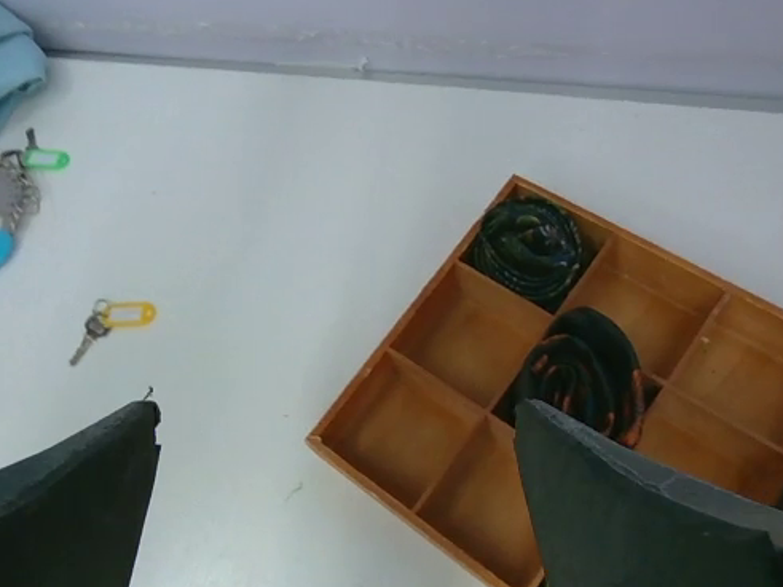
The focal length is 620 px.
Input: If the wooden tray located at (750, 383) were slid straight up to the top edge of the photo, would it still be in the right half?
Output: Yes
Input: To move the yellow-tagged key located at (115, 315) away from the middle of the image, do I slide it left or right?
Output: Left
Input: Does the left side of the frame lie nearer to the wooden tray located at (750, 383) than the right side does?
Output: No
